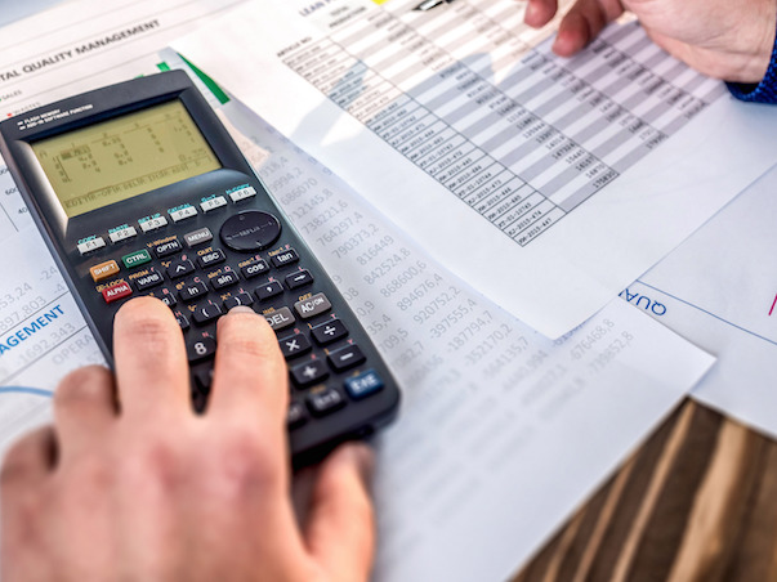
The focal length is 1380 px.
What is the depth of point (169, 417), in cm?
42.9
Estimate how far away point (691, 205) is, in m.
0.517
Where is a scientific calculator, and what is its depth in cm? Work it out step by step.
Pixel: (191, 245)
Edge pixels: (44, 106), (384, 422)
Size in pixels = √((384 − 44)² + (422 − 106)²) = 464 px
Real size ≈ 16.6 cm
Depth = focal length × real size / size in pixels = 1380 × 16.6 / 464 = 49.4 cm
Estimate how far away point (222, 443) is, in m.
0.424
